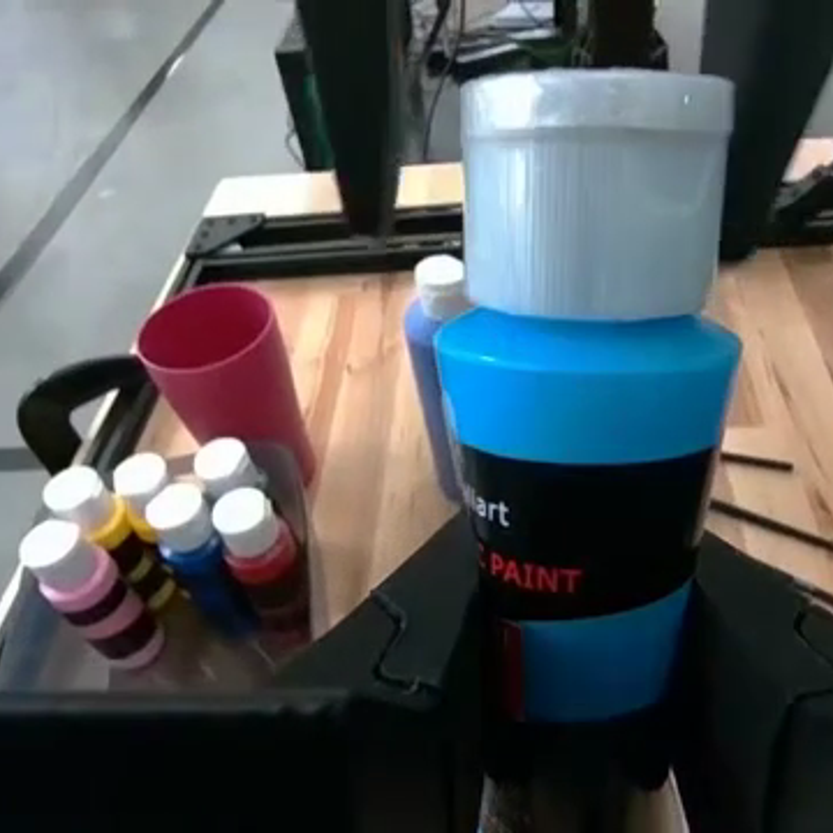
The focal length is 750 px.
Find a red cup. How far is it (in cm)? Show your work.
Position in the image: (244, 369)
Opposite edges: (172, 407), (290, 375)
Apparent size = sqrt((290 - 172)^2 + (407 - 375)^2) = 122 px
Real size ≈ 6.6 cm
Depth = focal length * real size / apparent size = 750 * 6.6 / 122 = 40.6 cm
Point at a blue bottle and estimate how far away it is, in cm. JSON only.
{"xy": [433, 299], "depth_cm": 37.6}
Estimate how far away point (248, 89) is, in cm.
317.9
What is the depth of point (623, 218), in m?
0.067
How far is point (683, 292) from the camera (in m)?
0.072
